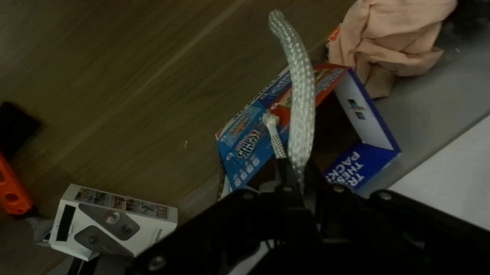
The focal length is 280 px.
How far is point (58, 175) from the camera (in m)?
0.577
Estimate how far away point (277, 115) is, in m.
0.442
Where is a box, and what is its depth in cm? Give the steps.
Position in the image: (108, 222)
Endpoints: (108, 253), (121, 196)
Size in pixels = √((121 - 108)² + (253 - 196)²) = 58 px
Physical size ≈ 12.3 cm
Distance = focal length · physical size / size in pixels = 280 · 12.3 / 58 = 59.4 cm
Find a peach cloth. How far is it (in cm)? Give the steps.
Position in the image: (390, 28)
Endpoints: (329, 48), (439, 48)
Size in pixels = 439 - 329 = 110 px
Physical size ≈ 21.2 cm
Distance = focal length · physical size / size in pixels = 280 · 21.2 / 110 = 54.0 cm
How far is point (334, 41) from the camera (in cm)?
56.5
